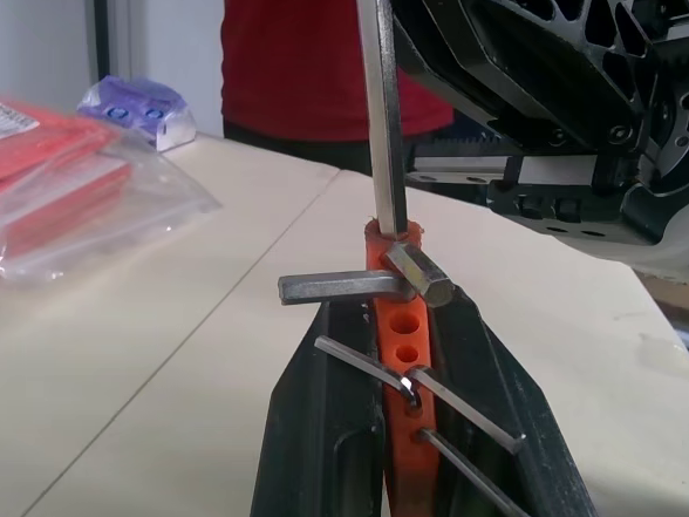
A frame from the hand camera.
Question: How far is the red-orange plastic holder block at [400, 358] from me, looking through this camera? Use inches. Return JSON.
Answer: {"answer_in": 2.7}

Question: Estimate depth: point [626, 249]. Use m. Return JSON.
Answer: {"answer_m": 0.116}

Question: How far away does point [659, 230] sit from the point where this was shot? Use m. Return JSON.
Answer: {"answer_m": 0.102}

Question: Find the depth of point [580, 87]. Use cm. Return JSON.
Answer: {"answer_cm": 8.5}

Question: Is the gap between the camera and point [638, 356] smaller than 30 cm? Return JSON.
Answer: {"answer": false}

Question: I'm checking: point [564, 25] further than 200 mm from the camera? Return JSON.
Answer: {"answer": false}

